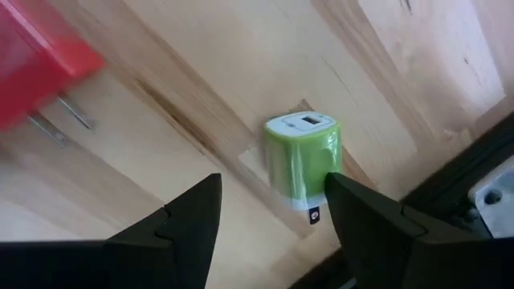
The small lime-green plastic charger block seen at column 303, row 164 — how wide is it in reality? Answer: About 1.3 in, judging by the image.
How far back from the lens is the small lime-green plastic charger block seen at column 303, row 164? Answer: That's 4.2 in.
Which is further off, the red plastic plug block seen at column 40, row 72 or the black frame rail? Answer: It's the black frame rail.
